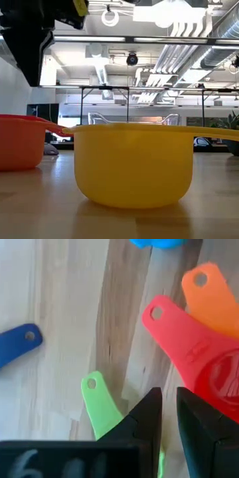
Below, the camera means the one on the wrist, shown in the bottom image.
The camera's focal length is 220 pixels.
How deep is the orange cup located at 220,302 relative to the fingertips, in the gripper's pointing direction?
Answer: 2.4 in.
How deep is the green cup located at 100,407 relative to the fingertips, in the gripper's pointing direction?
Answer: 3.6 in.
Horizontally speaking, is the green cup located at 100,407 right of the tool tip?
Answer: No.
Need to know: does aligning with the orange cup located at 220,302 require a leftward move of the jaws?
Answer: No.
